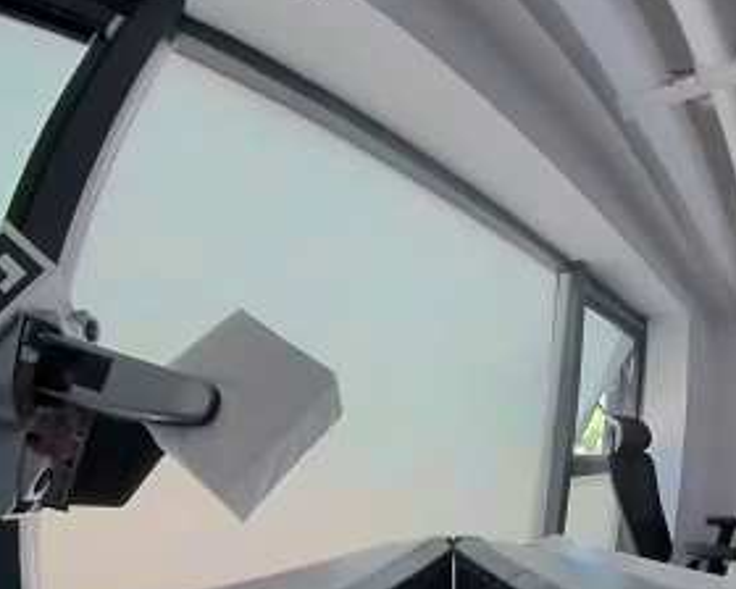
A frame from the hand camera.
Depth estimate for the held packet near (251, 408), please. Report lengths in millimeters. Just the number.
240
Depth estimate for the spot at pixel (429, 301), please. Report lengths in millimeters. Just the number.
1227
Depth estimate for the spot at pixel (235, 19), please. Report lengths in millimeters. Just the number.
825
